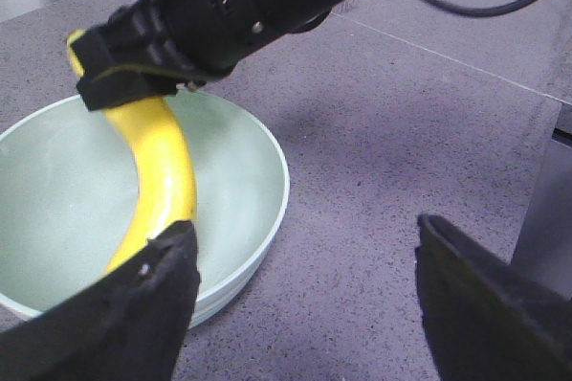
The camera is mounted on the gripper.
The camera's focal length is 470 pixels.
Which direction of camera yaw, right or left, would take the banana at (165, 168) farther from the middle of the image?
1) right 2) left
1)
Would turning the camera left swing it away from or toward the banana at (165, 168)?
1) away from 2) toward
2)
